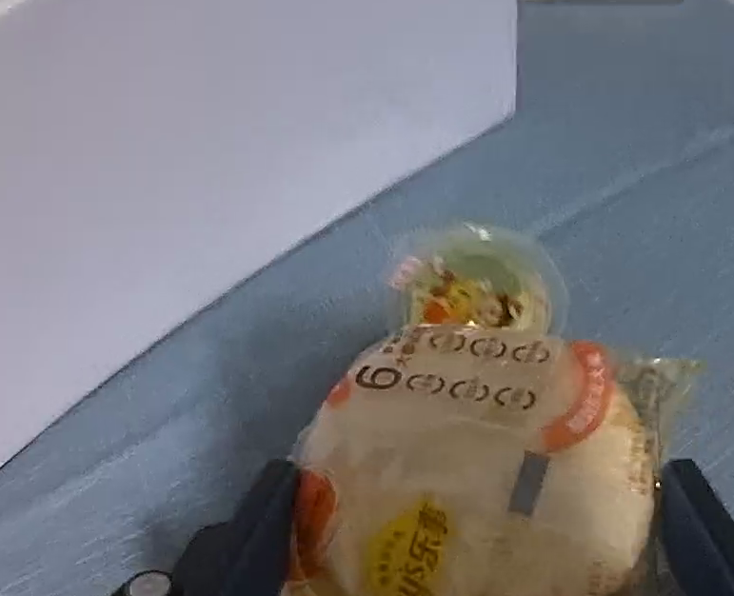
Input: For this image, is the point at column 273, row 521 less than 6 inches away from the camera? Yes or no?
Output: yes
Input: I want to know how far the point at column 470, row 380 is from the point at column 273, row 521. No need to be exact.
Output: roughly 2 inches
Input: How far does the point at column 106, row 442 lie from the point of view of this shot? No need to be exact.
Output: roughly 7 inches
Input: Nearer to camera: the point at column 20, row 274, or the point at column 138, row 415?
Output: the point at column 20, row 274
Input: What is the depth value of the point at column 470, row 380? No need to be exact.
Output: roughly 5 inches
